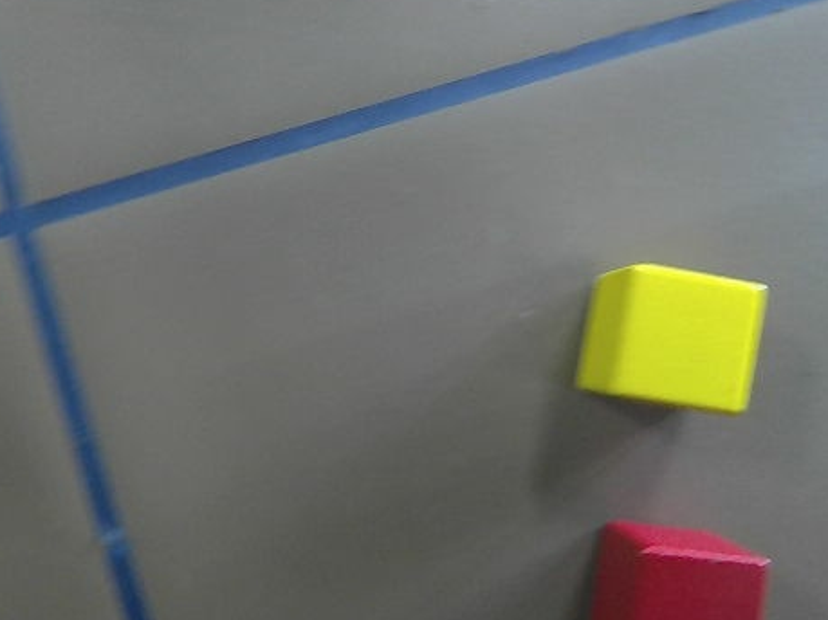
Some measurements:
With the camera held level facing south, which way from centre lies the red block at (679, 599), west or east?
west
To centre the red block at (679, 599) in a zoomed-in view, which direction should the image itself be dragged, left or right?
left
